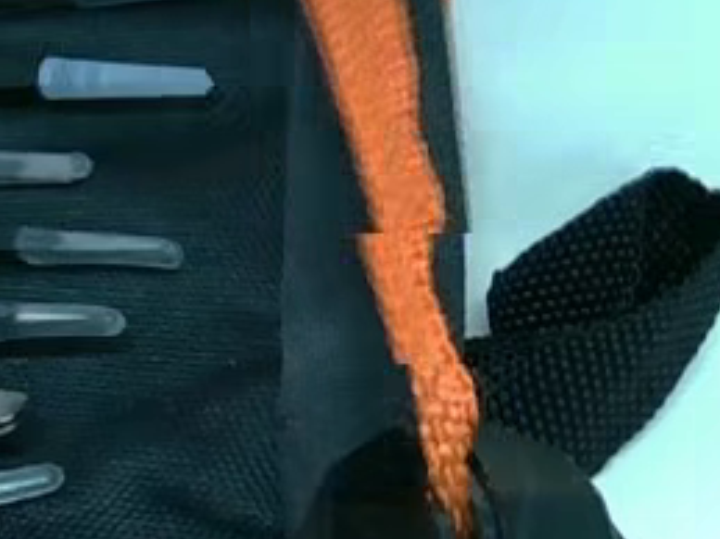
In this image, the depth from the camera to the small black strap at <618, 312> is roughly 0.117 metres.
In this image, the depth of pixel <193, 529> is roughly 0.120 metres.
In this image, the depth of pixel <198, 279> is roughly 0.140 metres.
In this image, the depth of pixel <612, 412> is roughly 0.114 metres.
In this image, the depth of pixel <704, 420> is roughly 0.116 metres.
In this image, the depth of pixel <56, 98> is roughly 0.160 metres.
